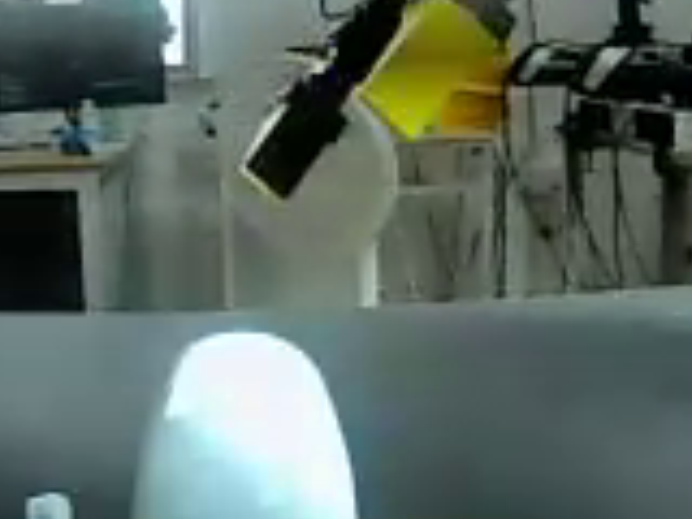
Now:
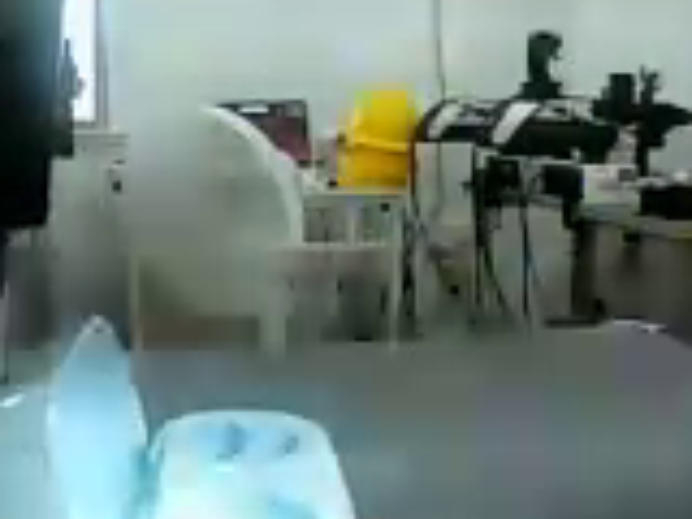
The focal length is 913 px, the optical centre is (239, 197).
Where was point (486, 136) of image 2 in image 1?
[578, 80]
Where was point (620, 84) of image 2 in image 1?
out of view
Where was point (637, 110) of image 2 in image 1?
out of view
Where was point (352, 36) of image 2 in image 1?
out of view
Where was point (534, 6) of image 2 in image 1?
out of view
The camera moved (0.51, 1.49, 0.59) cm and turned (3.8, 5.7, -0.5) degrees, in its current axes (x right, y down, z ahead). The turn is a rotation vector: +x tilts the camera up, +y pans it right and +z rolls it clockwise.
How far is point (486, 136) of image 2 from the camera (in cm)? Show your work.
In image 1: (578, 80)
Lens distortion: too large to triangulate
Depth by eye ≈ 182.6 cm
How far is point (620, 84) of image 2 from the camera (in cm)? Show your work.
In image 1: out of view, so can't triangulate
Depth by eye ≈ 179.2 cm
